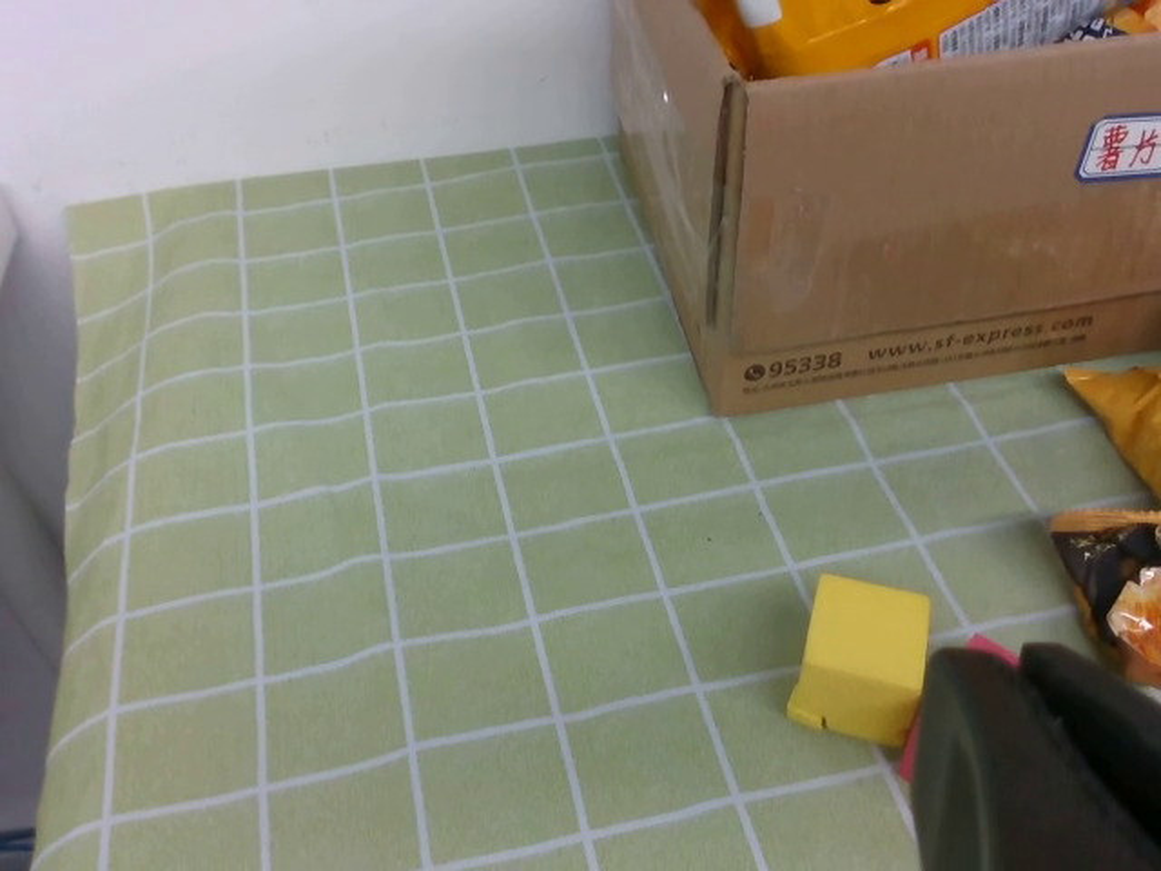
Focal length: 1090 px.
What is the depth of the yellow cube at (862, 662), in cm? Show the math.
True size ≈ 5.1 cm
Edge pixels: (845, 735), (881, 587)
Apparent size = √((881 - 845)² + (735 - 587)²) = 152 px
Depth = focal length × true size / apparent size = 1090 × 5.1 / 152 = 36.6 cm
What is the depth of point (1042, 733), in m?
0.091
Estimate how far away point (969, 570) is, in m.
0.420
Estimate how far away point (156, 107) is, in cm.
58.3
